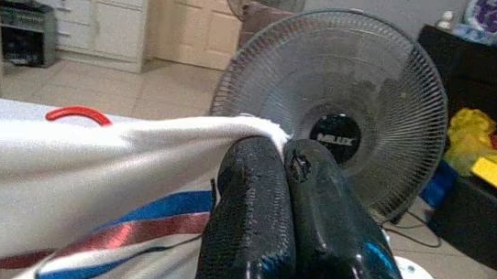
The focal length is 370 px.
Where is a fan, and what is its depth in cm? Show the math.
Position in the image: (340, 78)
Edges: (252, 37), (439, 158)
Size in the image = sqrt((439 - 252)**2 + (158 - 37)**2) = 223 px
True size ~ 41.7 cm
Depth = focal length * true size / size in the image = 370 * 41.7 / 223 = 69.2 cm
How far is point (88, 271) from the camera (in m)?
0.103
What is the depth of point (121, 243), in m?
0.107
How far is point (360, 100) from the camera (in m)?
0.668
